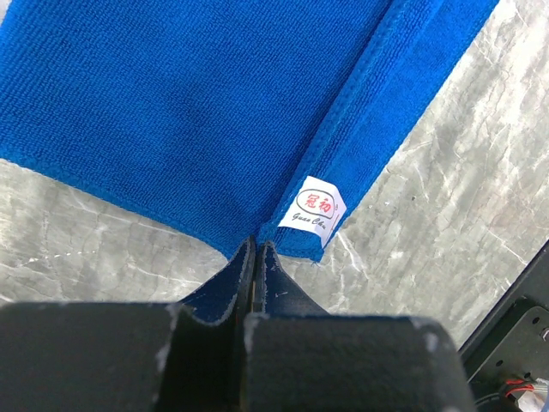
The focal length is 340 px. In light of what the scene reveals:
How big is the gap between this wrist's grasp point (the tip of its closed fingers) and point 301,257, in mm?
25

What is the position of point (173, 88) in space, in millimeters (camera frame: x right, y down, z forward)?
(-36, -43, 121)

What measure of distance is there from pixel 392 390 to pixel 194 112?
11.8cm

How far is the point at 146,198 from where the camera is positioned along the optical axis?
134 mm

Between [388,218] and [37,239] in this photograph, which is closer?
[37,239]

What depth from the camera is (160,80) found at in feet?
0.391

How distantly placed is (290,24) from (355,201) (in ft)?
0.271

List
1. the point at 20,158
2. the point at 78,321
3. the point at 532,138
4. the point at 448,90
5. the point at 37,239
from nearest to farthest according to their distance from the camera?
the point at 78,321
the point at 20,158
the point at 37,239
the point at 448,90
the point at 532,138

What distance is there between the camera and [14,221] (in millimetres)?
132

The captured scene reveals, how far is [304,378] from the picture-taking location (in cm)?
3.0

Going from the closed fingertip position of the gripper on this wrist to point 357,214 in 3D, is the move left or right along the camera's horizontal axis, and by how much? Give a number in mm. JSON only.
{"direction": "right", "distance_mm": 49}

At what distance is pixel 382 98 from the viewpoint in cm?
14.4

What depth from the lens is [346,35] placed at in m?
0.131

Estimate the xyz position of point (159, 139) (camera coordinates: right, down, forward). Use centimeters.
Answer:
(-4.3, -2.6, 12.6)

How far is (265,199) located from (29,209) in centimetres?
9.5

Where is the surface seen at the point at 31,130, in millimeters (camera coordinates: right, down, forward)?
(-81, -26, 111)

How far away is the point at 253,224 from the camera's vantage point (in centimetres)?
15.1

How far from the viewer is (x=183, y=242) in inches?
6.08

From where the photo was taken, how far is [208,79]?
0.124m

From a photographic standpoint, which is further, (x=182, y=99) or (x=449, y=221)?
(x=449, y=221)

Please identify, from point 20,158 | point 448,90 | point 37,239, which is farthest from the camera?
point 448,90

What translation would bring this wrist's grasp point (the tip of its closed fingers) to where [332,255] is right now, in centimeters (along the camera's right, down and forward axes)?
(3.8, 0.8, 3.1)

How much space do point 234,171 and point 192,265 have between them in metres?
0.052

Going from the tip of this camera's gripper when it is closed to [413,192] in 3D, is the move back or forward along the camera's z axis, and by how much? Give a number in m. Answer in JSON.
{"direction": "forward", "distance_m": 0.030}

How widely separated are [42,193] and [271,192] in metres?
0.092

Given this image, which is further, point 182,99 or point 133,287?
point 133,287

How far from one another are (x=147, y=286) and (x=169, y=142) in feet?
0.234
